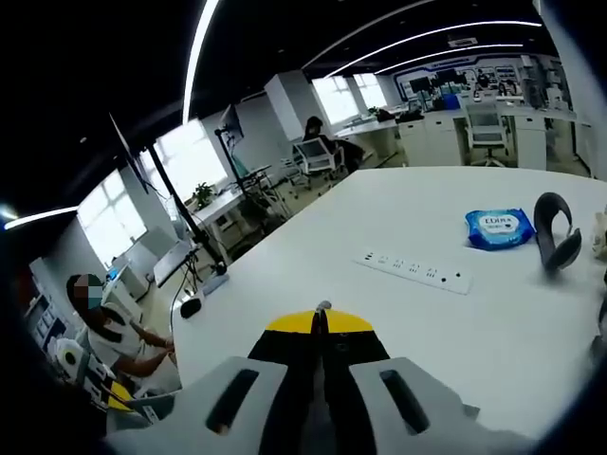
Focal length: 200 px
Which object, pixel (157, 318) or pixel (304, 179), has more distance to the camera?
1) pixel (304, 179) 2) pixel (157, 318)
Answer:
1) pixel (304, 179)
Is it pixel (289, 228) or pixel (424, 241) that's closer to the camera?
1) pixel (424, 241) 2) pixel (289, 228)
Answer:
1) pixel (424, 241)
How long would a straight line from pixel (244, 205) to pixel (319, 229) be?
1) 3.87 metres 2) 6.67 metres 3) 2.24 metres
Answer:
3) 2.24 metres
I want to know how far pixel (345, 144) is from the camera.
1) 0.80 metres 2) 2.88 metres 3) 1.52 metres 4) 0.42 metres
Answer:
2) 2.88 metres
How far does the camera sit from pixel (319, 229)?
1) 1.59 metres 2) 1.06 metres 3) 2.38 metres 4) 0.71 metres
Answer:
4) 0.71 metres
